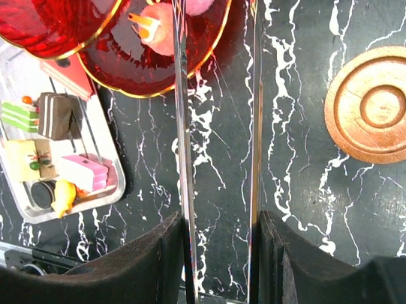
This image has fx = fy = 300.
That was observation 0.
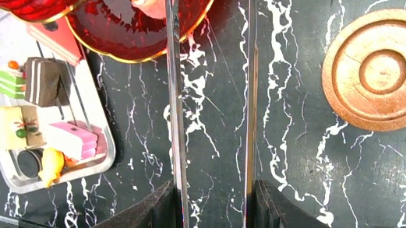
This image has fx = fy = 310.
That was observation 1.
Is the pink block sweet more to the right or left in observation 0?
left
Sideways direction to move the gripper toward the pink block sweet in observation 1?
left
